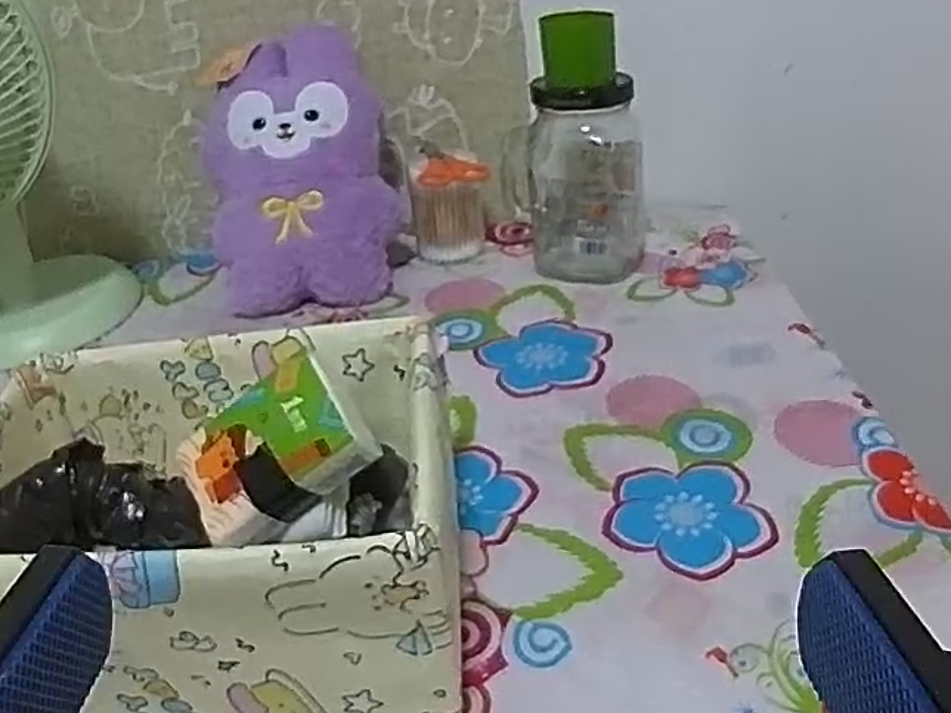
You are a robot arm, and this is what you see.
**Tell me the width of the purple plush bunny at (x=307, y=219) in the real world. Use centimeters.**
12.4

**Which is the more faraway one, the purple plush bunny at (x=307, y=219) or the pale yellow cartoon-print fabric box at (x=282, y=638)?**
purple plush bunny

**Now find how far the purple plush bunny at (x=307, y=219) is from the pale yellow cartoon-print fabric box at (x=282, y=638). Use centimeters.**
38.8

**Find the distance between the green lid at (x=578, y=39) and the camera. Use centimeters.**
58.0

